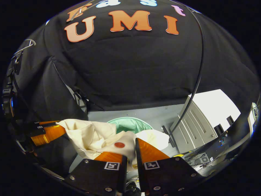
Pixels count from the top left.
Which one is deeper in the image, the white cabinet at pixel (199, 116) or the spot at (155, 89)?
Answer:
Of the two, the spot at (155, 89) and the white cabinet at pixel (199, 116), the farther is the spot at (155, 89).
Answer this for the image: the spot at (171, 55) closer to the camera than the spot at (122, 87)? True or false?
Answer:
True
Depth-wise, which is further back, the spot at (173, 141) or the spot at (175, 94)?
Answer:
Checking the spot at (173, 141) against the spot at (175, 94), the farther from the camera turns out to be the spot at (175, 94).
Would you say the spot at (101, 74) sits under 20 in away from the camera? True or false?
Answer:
False
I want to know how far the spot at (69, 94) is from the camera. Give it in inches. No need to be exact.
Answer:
The spot at (69, 94) is at a depth of 34 in.
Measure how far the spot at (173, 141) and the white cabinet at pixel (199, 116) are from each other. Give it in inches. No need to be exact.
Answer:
The real-world distance between the spot at (173, 141) and the white cabinet at pixel (199, 116) is approximately 25 in.
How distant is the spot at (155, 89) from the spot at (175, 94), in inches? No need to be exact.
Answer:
A string stretched from the spot at (175, 94) to the spot at (155, 89) would measure 15 in.
